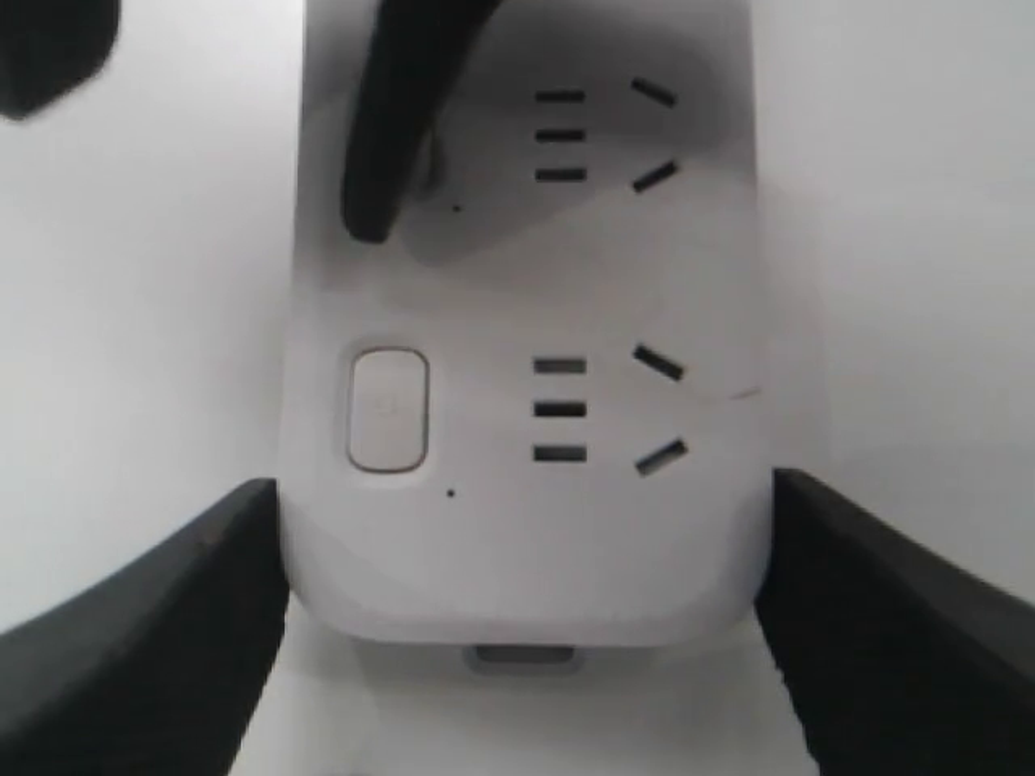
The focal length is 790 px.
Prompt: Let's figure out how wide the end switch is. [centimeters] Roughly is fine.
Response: 1 centimeter

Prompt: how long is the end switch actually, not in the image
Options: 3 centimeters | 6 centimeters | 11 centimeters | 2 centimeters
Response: 2 centimeters

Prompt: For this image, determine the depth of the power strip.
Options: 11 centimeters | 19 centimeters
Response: 11 centimeters

